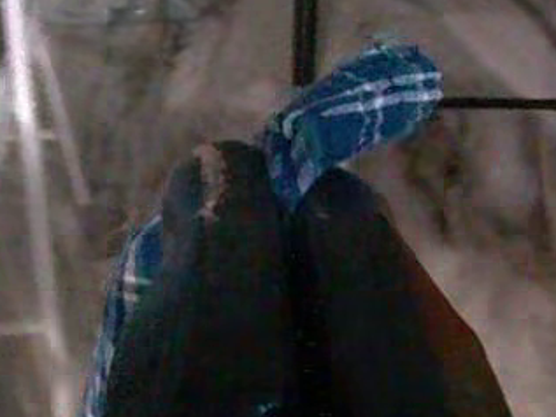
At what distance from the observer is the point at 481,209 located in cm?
108.0

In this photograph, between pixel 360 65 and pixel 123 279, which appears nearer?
pixel 360 65

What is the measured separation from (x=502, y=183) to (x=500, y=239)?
117 mm

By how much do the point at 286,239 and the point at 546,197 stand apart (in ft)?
3.632

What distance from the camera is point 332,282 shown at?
69mm

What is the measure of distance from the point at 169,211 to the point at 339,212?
0.063 feet

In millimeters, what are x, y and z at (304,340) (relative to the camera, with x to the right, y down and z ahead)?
(2, 12, 68)

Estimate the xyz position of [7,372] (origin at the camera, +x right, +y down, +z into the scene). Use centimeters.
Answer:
(-32.6, 19.8, 84.9)

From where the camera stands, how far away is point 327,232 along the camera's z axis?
0.245 feet

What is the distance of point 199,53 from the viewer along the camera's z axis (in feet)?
4.279

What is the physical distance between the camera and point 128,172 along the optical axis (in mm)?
1086

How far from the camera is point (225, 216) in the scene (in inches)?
2.91

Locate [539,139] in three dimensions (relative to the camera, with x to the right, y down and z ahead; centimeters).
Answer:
(43.0, -11.6, 119.7)

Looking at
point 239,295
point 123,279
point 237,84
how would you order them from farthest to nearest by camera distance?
point 237,84, point 123,279, point 239,295

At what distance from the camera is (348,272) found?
0.229 feet

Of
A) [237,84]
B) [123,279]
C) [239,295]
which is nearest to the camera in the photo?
[239,295]

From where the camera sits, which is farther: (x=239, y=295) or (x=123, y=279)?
(x=123, y=279)

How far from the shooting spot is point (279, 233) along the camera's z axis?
0.248 ft

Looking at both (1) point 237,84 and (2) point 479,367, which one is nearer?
(2) point 479,367

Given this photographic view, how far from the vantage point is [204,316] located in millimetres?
63

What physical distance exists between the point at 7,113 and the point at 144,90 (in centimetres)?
59.5

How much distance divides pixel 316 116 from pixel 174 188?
1.9cm

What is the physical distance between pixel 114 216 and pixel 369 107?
0.976 metres
